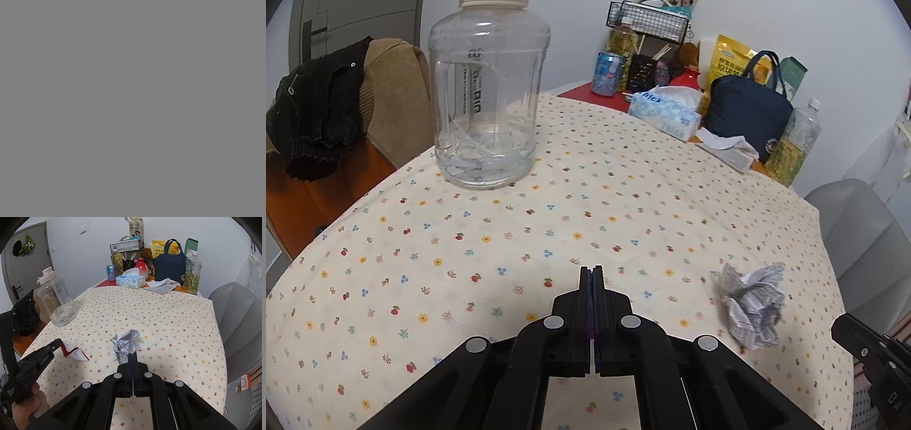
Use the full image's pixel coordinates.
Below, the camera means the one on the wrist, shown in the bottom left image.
Q1. For this image, determine the depth of the red-and-white wrapper located at (74, 352).
[A] 0.206 meters [B] 0.347 meters
A1. A

Q2. Is the camera closer to the point at (131, 387) than to the tablecloth located at (163, 315)?
[A] No [B] Yes
A2. B

Q3. i need the depth for the point at (93, 360)
[A] 0.215 meters [B] 0.050 meters [C] 0.103 meters
A3. A

Q4. The point at (115, 413) is how far from the camera?
[A] 0.126 meters [B] 0.179 meters
A4. A

Q5. Who's farther from the camera here, the point at (196, 328) or the point at (176, 261)?
[A] the point at (196, 328) [B] the point at (176, 261)
A5. B

